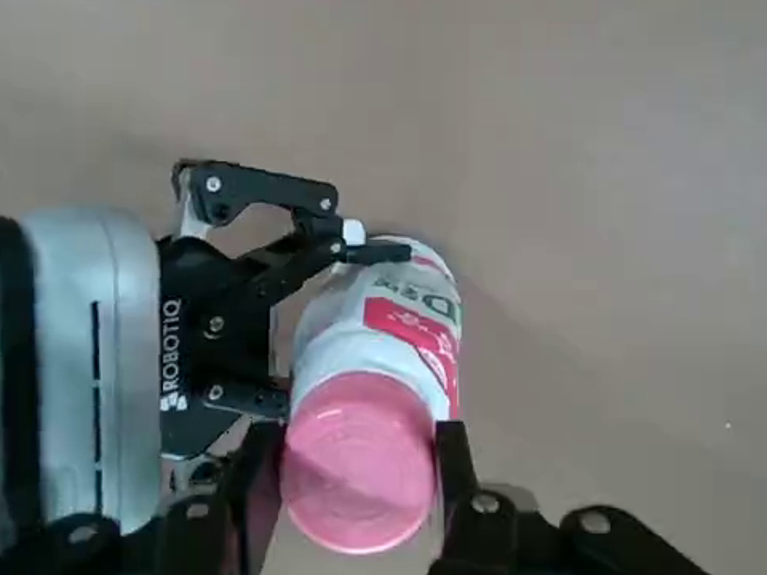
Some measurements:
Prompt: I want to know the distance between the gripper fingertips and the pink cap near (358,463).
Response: 1.0 cm

